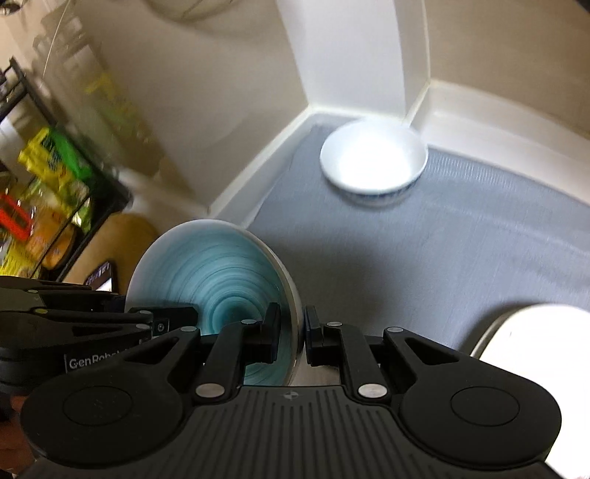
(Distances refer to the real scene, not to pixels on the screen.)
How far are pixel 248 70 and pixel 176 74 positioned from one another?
3.80 inches

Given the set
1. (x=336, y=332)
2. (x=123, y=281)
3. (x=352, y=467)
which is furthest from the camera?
(x=123, y=281)

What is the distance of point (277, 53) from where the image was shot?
0.283 m

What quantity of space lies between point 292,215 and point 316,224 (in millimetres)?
32

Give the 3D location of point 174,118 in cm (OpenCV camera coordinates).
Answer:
(-10.7, -11.9, 21.8)

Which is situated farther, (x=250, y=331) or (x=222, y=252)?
(x=222, y=252)

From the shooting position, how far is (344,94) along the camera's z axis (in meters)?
0.328

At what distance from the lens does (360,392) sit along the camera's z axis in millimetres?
55

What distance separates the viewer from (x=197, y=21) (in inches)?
7.29

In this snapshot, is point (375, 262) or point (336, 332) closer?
point (336, 332)

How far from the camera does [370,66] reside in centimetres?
27.2

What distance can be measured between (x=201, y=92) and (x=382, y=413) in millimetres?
282

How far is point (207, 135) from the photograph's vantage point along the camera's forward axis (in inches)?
10.12

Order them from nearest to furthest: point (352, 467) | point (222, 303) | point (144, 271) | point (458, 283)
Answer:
point (352, 467), point (144, 271), point (222, 303), point (458, 283)

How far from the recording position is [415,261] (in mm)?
242

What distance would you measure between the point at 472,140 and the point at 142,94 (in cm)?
42.9

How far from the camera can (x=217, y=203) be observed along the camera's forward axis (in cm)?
29.5

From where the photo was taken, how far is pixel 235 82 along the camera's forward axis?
0.256 metres

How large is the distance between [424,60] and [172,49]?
1.207 ft

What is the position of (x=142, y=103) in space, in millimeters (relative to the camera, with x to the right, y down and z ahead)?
(-126, -122, 185)

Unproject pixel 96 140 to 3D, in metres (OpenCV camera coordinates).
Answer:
(-0.340, -0.187, 0.364)

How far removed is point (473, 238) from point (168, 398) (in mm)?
285

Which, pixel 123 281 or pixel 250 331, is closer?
pixel 250 331
